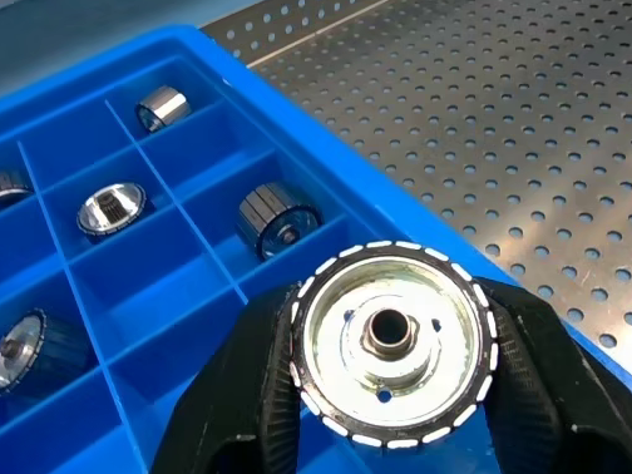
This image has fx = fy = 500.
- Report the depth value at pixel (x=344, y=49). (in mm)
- ~343 millimeters.
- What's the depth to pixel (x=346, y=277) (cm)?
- ~9.3 centimeters.
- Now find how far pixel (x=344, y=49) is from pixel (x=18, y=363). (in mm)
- ~272 millimeters.
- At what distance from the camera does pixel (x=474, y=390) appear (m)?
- ~0.079 meters.
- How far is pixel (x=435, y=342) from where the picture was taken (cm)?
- ~8.5 centimeters.
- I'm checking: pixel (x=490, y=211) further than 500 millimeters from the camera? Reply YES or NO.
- NO.
